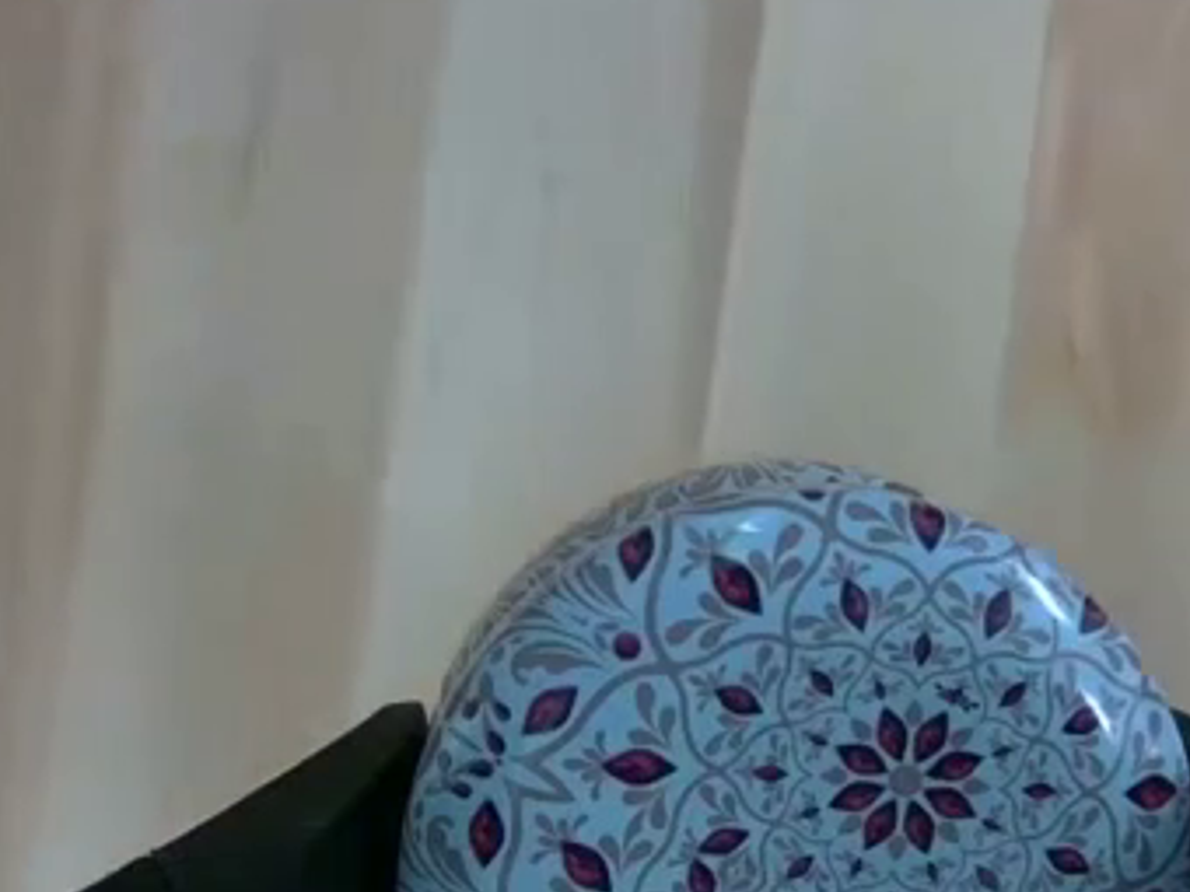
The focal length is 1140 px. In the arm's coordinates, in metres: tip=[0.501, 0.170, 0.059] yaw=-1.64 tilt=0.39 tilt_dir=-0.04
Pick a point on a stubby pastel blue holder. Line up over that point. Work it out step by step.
Stubby pastel blue holder: at (796, 848)
Going straight down, the gripper lands at: (800, 765)
Error right in the image ≈ -0.002 m
Error up in the image ≈ -0.003 m
Image right, in the arm's axes = (cos(yaw), sin(yaw)) = (cos(-1.64), sin(-1.64)) = (-0.069, -0.998)
Image up, in the arm's axes = (-sin(yaw), cos(yaw)) = (0.998, -0.069)
Move = error right × image right + error up × image up = -0.002 × (-0.069, -0.998) + (-0.003) × (0.998, -0.069) = (-0.003, 0.002) m
Goal = tip + move = (0.501, 0.170) + (-0.003, 0.002) = (0.498, 0.172) m
Distance to move = √((-0.003)² + 0.002²) = 0.004 m
Already lined up (within 0.02 m)? 0.004 < 0.02, so yes
